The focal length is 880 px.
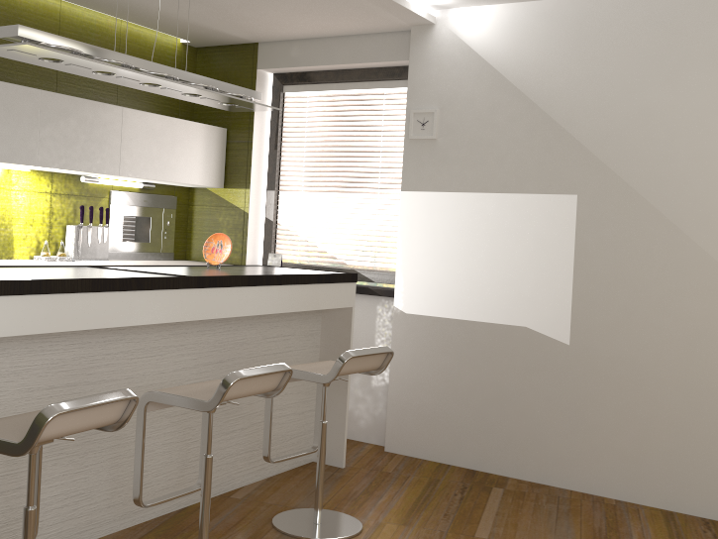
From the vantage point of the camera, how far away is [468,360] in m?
5.30

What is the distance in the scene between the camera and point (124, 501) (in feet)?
12.5

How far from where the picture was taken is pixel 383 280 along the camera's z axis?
5880 mm

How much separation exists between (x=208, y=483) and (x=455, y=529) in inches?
55.2

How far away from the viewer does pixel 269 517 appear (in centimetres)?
414

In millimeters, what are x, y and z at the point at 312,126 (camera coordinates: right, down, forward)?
(-330, -1011, 6186)

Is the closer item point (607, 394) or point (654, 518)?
point (654, 518)

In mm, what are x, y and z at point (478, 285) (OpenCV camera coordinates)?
(708, 97, 5272)

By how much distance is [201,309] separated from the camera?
3.87 m

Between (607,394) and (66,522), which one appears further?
(607,394)

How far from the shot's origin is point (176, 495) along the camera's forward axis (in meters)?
3.42

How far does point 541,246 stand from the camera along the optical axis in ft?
16.7

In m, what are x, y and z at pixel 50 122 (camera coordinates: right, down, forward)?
(-1.75, -0.84, 4.88)

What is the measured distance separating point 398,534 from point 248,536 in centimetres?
70

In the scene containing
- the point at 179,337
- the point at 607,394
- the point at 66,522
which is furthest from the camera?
the point at 607,394

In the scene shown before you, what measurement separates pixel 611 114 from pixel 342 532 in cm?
266

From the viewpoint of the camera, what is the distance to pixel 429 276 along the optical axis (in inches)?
214

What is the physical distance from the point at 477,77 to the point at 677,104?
1.14 meters

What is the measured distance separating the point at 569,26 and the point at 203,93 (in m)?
2.17

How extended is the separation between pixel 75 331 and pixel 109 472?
2.18 feet

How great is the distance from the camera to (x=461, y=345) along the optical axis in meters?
5.33

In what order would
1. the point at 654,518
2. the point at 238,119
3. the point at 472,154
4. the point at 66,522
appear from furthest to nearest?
the point at 238,119, the point at 472,154, the point at 654,518, the point at 66,522

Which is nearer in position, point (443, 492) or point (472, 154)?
point (443, 492)
